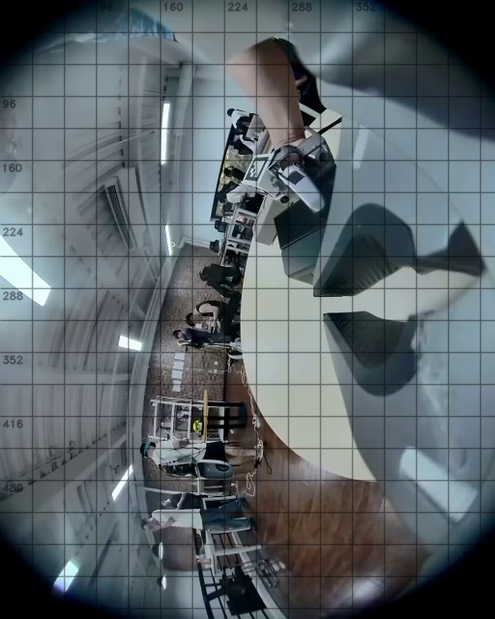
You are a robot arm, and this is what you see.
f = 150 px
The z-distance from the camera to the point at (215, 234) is 5.22 meters.
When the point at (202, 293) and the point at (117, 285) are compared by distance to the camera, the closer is the point at (117, 285).
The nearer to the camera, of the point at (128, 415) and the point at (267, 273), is the point at (267, 273).
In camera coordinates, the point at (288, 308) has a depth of 0.37 meters.
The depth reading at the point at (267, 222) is 0.45 meters.
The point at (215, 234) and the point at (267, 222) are 5.52 meters apart.
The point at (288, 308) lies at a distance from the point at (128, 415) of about 4.64 meters.
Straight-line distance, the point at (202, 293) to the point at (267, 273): 4.74 meters.
